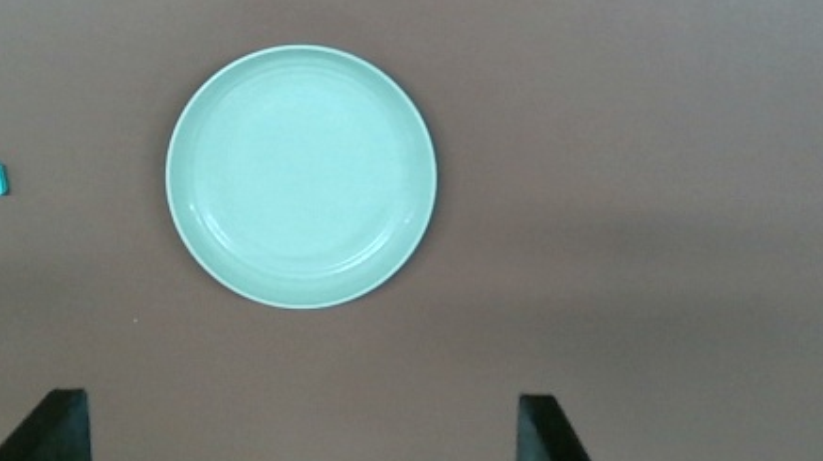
Relative to the jaws, the side-to-side position of the green plate @ x=302, y=175 is three centimetres left.
Moving straight along its axis, the tool tip reaches the level of the green plate @ x=302, y=175 after thirty-nine centimetres.
